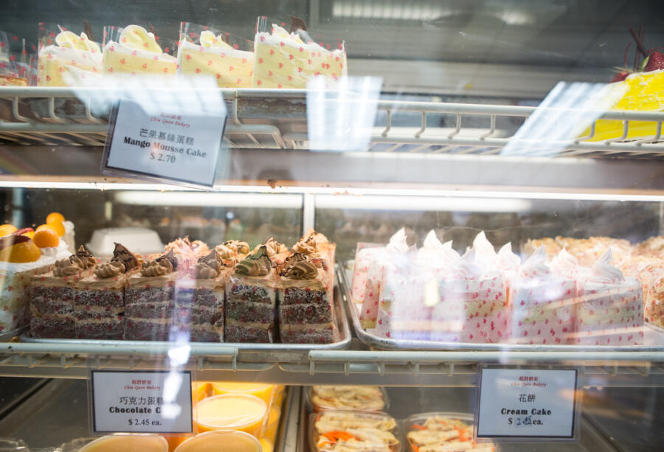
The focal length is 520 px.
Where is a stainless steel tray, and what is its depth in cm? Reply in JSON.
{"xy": [242, 347], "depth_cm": 47.4}
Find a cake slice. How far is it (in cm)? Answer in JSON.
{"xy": [251, 300], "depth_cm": 50.5}
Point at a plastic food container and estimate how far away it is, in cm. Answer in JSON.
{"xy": [355, 422], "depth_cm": 65.9}
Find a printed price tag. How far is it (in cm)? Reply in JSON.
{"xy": [164, 143], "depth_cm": 44.1}
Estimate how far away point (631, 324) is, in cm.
51.1
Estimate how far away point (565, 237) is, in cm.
73.6
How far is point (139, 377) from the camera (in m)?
0.46
